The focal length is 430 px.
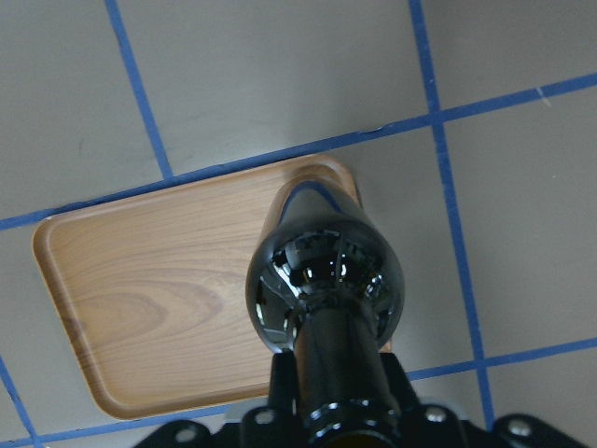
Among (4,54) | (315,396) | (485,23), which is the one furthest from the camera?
(4,54)

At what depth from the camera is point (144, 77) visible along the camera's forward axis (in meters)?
0.368

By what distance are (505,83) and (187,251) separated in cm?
31.2

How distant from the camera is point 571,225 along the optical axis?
0.381 metres

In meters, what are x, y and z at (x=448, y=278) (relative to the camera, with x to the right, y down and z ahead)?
(0.135, 0.051, 0.400)

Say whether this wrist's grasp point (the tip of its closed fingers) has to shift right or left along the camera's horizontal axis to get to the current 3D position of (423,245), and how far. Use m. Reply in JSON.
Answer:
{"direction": "right", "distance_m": 0.098}

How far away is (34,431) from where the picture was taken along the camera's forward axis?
1.533 feet

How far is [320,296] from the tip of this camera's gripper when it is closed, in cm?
3.1

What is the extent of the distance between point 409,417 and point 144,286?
0.351 m

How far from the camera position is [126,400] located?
0.449 meters

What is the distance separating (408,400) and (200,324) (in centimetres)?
33.0

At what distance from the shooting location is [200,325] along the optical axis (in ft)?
1.388

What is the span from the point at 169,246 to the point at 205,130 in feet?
0.375

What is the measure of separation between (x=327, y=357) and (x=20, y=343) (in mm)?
437

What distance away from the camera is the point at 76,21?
1.178 feet

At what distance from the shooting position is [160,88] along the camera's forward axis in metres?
0.369

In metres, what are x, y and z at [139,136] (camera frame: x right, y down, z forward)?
(-0.144, -0.076, 0.381)

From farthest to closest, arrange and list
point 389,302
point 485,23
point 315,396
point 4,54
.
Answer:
point 4,54 > point 485,23 > point 389,302 > point 315,396

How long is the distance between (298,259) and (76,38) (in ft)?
1.035

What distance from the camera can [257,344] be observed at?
0.425 meters

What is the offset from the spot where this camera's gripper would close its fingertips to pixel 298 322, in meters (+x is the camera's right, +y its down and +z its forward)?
(-0.014, -0.021, 0.001)

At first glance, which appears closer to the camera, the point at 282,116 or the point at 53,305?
the point at 282,116

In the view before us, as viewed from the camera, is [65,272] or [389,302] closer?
[389,302]

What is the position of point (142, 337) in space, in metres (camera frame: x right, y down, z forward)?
(-0.160, 0.114, 0.430)

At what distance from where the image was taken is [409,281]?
402 millimetres

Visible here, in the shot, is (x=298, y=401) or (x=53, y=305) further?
(x=53, y=305)

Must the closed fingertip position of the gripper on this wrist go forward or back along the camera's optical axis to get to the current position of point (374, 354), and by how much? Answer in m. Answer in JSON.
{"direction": "back", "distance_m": 0.023}
